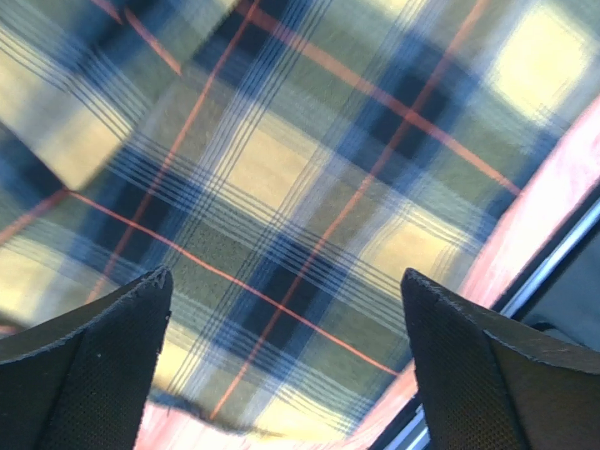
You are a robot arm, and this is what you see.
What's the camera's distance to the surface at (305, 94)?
It's about 224 mm away.
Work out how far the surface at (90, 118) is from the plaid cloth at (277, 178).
They're about 106 mm apart.
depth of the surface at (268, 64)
Around 217 mm.
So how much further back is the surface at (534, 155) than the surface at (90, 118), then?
36 mm, approximately.
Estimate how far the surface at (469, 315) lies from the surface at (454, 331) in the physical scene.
I get 6 mm.
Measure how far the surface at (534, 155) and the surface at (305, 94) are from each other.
Somewhere around 145 mm.
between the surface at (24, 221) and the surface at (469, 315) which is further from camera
The surface at (24, 221) is more distant.
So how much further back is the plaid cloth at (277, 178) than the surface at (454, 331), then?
The plaid cloth at (277, 178) sits 133 mm further back.
